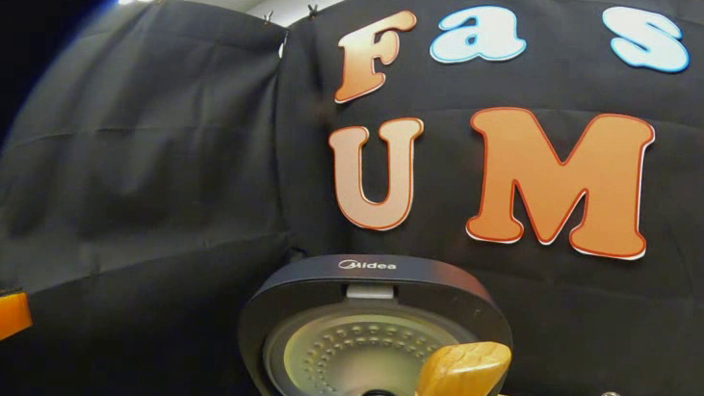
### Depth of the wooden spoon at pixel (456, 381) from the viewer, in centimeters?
about 8.0 cm

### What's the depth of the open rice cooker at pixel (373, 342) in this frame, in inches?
about 8.4 in

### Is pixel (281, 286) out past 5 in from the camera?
yes

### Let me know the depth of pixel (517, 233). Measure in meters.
about 0.541 m

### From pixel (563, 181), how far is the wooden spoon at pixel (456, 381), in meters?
about 0.549 m

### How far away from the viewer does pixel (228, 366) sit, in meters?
about 0.756 m

